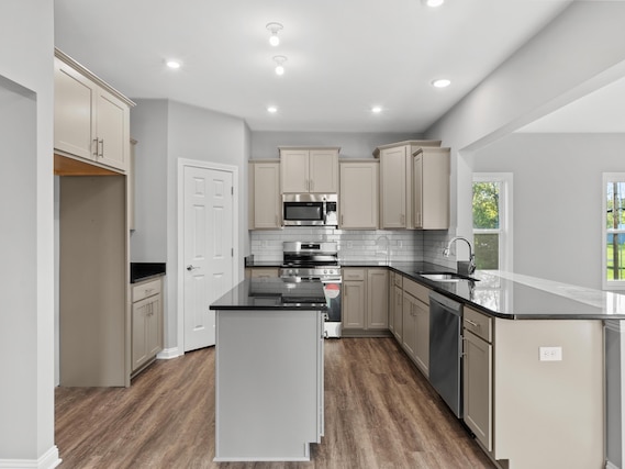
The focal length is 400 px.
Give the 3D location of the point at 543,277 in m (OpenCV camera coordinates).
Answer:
(3.02, 0.56, 5.20)

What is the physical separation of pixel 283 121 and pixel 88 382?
354 cm

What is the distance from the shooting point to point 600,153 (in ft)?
17.2

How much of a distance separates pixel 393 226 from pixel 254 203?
1868 mm

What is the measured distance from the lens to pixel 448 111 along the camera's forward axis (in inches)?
179

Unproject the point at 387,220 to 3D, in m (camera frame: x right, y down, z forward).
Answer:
(0.99, -0.19, 5.24)

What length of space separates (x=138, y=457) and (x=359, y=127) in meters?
4.41

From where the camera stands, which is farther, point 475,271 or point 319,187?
point 319,187

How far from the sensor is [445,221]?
4.60 m

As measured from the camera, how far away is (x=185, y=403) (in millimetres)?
3042

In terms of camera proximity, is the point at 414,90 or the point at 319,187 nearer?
the point at 414,90

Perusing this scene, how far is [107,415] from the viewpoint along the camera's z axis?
9.30 ft

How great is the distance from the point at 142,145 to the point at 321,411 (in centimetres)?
333

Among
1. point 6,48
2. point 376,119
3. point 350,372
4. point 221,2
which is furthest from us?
point 376,119

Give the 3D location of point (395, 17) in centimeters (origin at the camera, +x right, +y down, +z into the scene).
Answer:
(55, -142, 259)

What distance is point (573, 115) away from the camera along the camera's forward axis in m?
4.50

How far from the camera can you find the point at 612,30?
2.07 meters

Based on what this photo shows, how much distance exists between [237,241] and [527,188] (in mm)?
3836

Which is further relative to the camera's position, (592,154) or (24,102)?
(592,154)

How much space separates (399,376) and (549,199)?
10.9 ft

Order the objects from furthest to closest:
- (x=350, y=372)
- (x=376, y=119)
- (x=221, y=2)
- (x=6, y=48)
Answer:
(x=376, y=119) → (x=350, y=372) → (x=221, y=2) → (x=6, y=48)

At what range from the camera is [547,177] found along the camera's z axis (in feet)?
17.1

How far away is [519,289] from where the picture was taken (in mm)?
2774
